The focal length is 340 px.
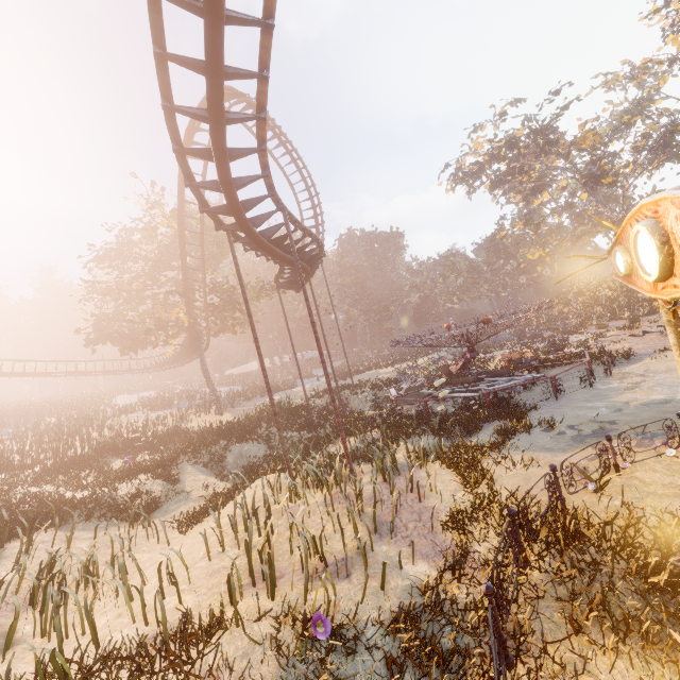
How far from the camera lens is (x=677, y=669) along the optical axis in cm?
444

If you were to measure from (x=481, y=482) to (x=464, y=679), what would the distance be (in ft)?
17.5

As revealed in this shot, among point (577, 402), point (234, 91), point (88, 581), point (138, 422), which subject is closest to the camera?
point (88, 581)

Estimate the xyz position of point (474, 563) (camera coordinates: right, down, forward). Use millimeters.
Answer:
(2732, 4546, 6910)

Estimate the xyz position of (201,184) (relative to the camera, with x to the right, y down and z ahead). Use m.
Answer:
(-3.73, -4.18, 9.14)

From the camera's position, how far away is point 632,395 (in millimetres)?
13242

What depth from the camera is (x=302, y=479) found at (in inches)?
459

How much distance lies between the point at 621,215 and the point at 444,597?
48.9m

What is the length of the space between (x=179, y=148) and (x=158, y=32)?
7.02ft

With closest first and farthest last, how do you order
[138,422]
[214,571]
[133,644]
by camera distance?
[133,644]
[214,571]
[138,422]

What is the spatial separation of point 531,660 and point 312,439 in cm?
1484

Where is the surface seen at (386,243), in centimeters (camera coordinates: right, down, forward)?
(1029, -2141, 7569)

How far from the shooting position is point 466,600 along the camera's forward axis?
5.65m

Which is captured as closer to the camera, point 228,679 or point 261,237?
point 228,679

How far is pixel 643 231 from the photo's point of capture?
214 cm

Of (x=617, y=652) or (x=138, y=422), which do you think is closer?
(x=617, y=652)

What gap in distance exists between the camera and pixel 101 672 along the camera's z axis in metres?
5.36

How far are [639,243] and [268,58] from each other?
27.5 ft

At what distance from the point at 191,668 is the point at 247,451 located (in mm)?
13887

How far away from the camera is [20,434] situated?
24.4 metres

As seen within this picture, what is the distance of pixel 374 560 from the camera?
716 cm

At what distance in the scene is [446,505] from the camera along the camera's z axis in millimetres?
9227

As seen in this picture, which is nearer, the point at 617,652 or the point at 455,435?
the point at 617,652
